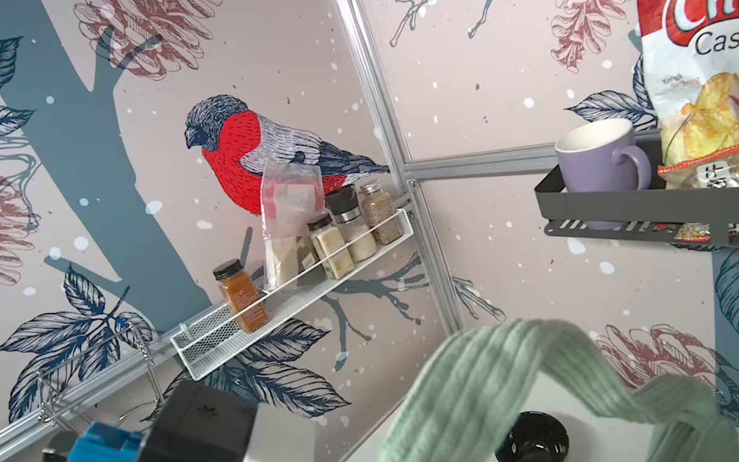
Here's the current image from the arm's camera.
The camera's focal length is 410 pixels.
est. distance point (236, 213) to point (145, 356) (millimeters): 251
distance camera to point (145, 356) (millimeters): 624
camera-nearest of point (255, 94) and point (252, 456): point (252, 456)
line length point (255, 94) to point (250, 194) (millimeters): 163
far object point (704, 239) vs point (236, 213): point (236, 213)
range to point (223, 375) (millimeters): 751
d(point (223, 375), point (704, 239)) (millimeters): 736
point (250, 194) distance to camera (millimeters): 759
